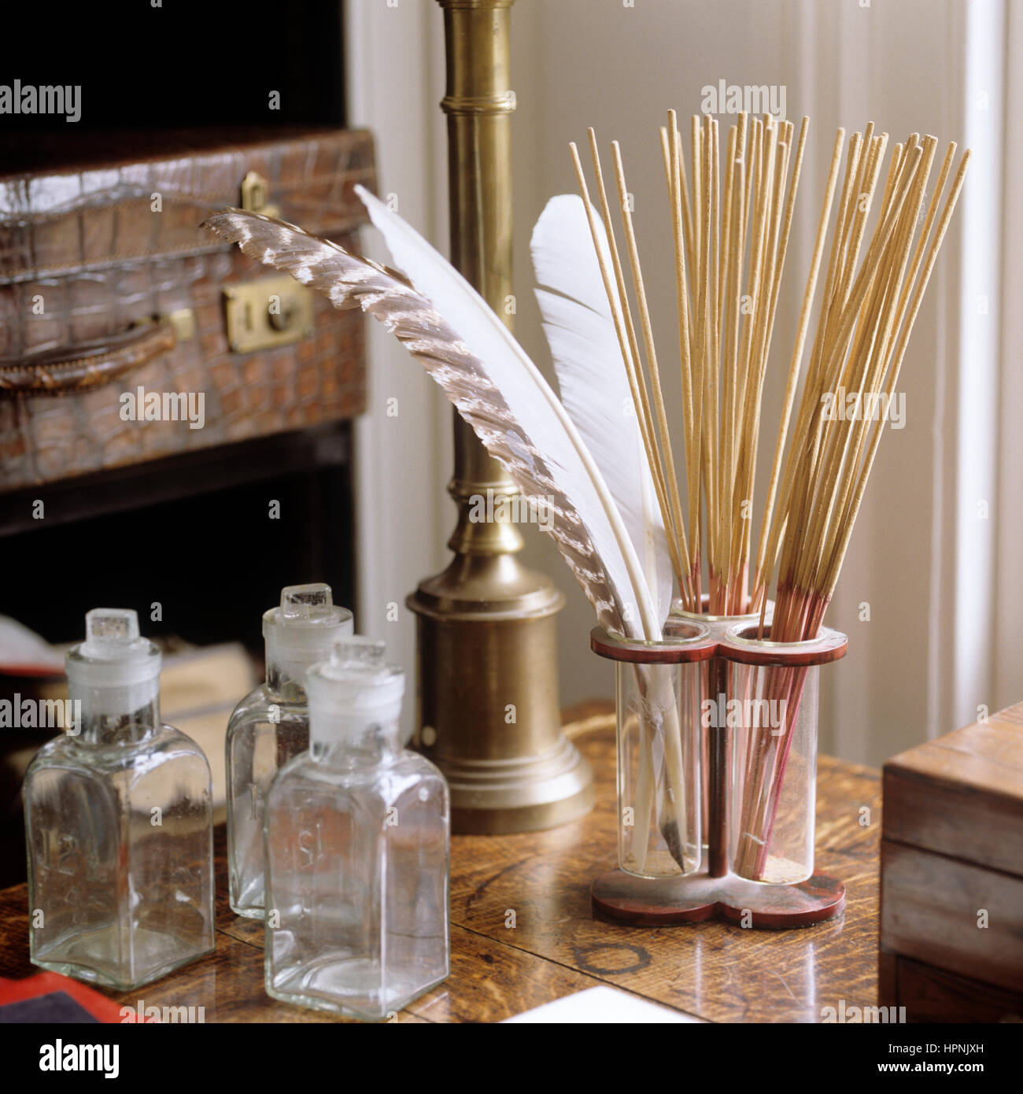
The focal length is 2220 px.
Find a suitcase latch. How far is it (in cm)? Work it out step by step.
Position in the image: (268, 313)
Opposite edges: (227, 325), (312, 301)
Apparent size = √((312 − 227)² + (325 − 301)²) = 88 px
Real size ≈ 4.4 cm
Depth = focal length × real size ÷ apparent size = 2220 × 4.4 ÷ 88 = 111.0 cm
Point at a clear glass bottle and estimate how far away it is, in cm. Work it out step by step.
Position in the image: (120, 822)
Opposite edges: (116, 608), (123, 989)
Apparent size = √((123 − 116)² + (989 − 608)²) = 381 px
Real size ≈ 14.3 cm
Depth = focal length × real size ÷ apparent size = 2220 × 14.3 ÷ 381 = 83.3 cm
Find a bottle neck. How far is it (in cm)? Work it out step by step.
Position in the image: (353, 740)
Opposite edges: (308, 735), (400, 743)
Apparent size = √((400 − 308)² + (743 − 735)²) = 92 px
Real size ≈ 3.3 cm
Depth = focal length × real size ÷ apparent size = 2220 × 3.3 ÷ 92 = 79.6 cm
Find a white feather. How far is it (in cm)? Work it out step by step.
Position in the image: (526, 412)
Opposite edges: (359, 186), (658, 636)
Apparent size = √((658 − 359)² + (636 − 186)²) = 540 px
Real size ≈ 20.8 cm
Depth = focal length × real size ÷ apparent size = 2220 × 20.8 ÷ 540 = 85.5 cm
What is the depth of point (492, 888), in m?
0.931
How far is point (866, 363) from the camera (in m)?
0.837
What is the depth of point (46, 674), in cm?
105.0
